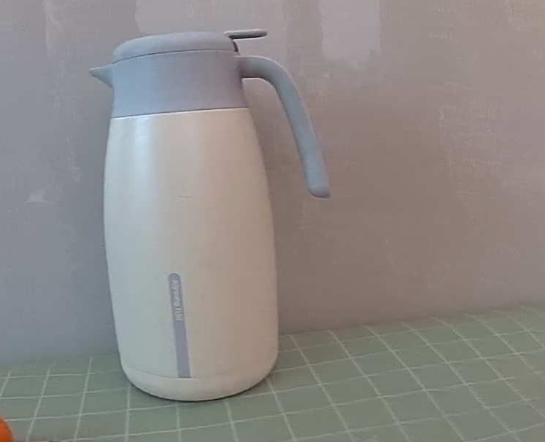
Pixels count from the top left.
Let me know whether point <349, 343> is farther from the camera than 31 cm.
yes
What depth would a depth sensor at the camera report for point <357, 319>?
~55.0 cm
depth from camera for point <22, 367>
~45.3 cm
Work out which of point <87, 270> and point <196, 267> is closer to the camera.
point <196, 267>
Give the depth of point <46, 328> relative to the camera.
~49.4 cm
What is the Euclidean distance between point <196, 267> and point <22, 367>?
~21.9 cm
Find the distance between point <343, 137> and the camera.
~51.9 cm
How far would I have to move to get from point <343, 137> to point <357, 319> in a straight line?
~18.5 cm
